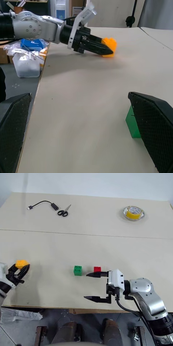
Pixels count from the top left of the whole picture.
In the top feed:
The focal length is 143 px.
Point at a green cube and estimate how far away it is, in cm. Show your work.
Location: (132, 124)
Endpoints: (128, 112), (135, 138)
Size in pixels = sqrt((135 - 128)**2 + (138 - 112)**2) = 27 px
Physical size ~ 3.6 cm
Depth = focal length * physical size / size in pixels = 143 * 3.6 / 27 = 19.1 cm
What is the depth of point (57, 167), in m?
0.156
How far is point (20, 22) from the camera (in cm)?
31.7
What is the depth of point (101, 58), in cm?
38.0
